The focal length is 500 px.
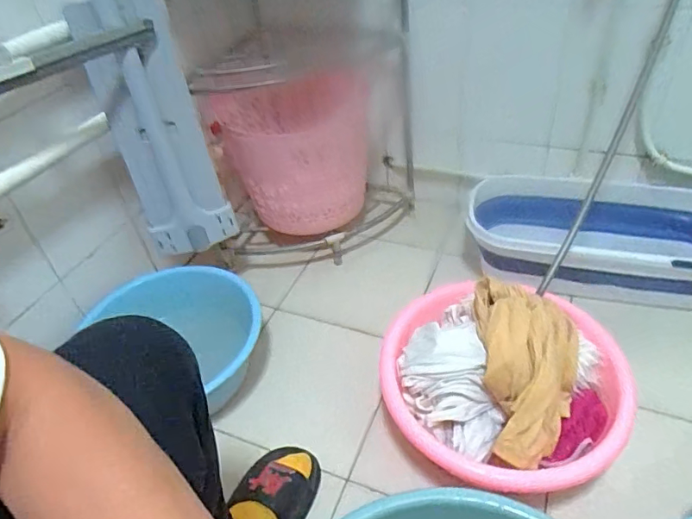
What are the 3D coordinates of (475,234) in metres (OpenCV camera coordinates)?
(0.264, -0.052, 1.012)

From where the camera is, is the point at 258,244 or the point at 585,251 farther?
the point at 258,244

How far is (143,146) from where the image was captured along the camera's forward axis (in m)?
0.97

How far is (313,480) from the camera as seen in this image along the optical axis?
2.570 ft

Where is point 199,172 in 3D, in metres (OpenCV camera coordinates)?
(-0.303, -0.180, 1.032)

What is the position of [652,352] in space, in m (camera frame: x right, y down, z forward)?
(0.676, 0.204, 1.098)

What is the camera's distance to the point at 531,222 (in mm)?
1136

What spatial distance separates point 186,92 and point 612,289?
927 millimetres

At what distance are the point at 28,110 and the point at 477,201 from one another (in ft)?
2.94

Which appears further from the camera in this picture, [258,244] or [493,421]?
[258,244]

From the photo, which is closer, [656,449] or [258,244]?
[656,449]

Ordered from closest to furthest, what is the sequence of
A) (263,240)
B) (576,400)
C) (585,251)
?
(576,400) → (585,251) → (263,240)

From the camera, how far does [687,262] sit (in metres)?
0.88

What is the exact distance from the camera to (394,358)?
825 millimetres

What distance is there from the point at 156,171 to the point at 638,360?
3.685 feet

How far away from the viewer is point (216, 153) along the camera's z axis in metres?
1.22

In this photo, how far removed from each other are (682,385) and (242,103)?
116.1cm

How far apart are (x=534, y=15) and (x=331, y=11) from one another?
1.415ft

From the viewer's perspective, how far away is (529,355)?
0.70 meters

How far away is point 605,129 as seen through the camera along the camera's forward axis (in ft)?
3.38

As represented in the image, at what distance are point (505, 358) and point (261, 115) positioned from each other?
2.720 ft

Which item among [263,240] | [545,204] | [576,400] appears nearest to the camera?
[576,400]

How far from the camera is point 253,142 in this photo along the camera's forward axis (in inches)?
41.14
